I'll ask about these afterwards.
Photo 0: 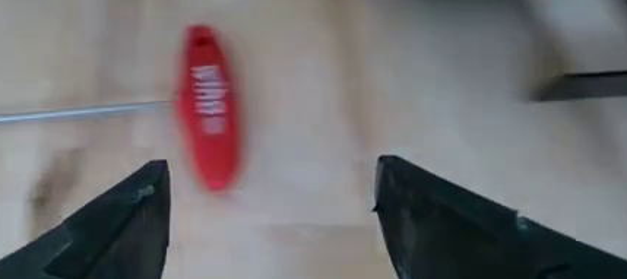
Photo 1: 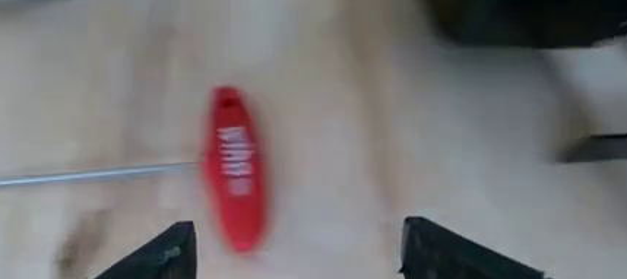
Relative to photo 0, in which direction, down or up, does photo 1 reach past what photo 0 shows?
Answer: up
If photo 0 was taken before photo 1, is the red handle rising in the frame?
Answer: no
